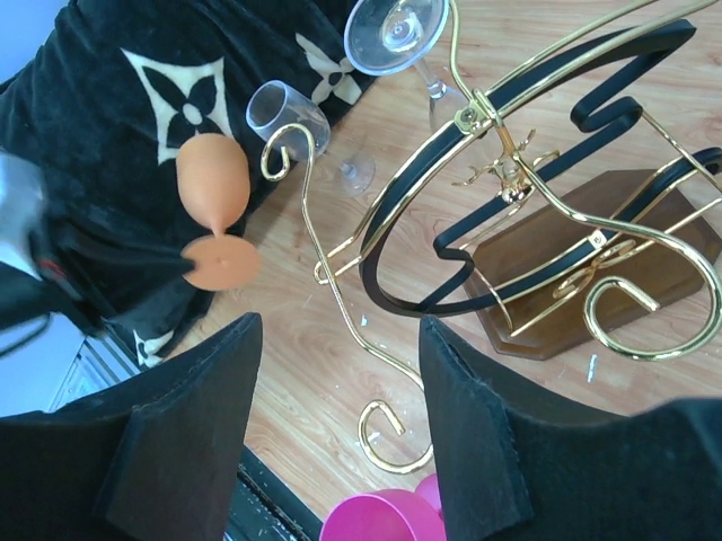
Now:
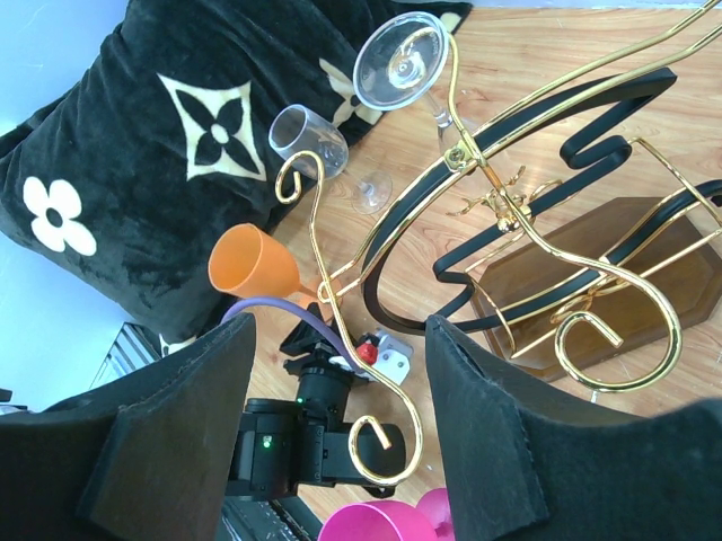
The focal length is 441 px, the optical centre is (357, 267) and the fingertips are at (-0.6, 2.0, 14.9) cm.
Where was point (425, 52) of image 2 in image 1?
[423, 12]
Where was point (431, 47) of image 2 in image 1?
[429, 8]
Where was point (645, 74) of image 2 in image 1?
[664, 26]
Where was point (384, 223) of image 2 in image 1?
[386, 195]
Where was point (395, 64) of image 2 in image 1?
[389, 26]
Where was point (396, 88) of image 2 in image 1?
[390, 52]
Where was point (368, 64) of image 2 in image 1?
[359, 28]
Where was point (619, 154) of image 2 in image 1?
[628, 118]
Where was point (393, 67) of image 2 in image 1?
[387, 29]
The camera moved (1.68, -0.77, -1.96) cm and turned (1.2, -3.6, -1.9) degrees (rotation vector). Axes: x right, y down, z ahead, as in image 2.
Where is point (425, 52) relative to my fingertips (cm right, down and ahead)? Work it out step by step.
Match in image 1: (423, 12)
Lens distortion: small
Without the rotation = (423, 12) rotated by (-1.2, 3.6, 1.9) degrees = (459, 24)
Parallax in x = 459 − 425 = 34 px
Pixels from centre = 459 − 357 = 102 px
Depth = (focal length × move right − pixels from centre × move ahead) ÷ parallax = (441 × 1.68 − 102 × (-1.96)) ÷ 34 = (740.88 − (-199.92)) ÷ 34 = 940.8 ÷ 34 = 27.7 cm
Right of the camera ≈ 4.3 cm
Down from the camera ≈ -13.7 cm
From the fingertips = (right, down, depth) − fingertips = (4.3, -13.7, 27.7) − (-0.6, 2.0, 14.9) = (4.9, -15.7, 12.8) cm
Between the fingers? no
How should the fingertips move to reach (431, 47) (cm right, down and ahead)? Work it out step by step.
Match in image 1: (429, 8)
Lens distortion: small
Without the rotation = (429, 8) rotated by (-1.2, 3.6, 1.9) degrees = (465, 20)
Parallax in x = 465 − 431 = 34 px
Pixels from centre = 465 − 357 = 108 px
Depth = (focal length × move right − pixels from centre × move ahead) ÷ parallax = (441 × 1.68 − 108 × (-1.96)) ÷ 34 = (740.88 − (-211.68)) ÷ 34 = 952.56 ÷ 34 = 28.0 cm
Right of the camera = (x − centre x) × depth ÷ focal length = (431 − 357) × 28.0 ÷ 441 = 4.7 cm
Down from the camera = (y − centre y) × depth ÷ focal length = (47 − 267) × 28.0 ÷ 441 = -14.0 cm
From the fingertips = (right, down, depth) − fingertips = (4.7, -14.0, 28.0) − (-0.6, 2.0, 14.9) = (5.3, -16.0, 13.1) cm
Between the fingers? no
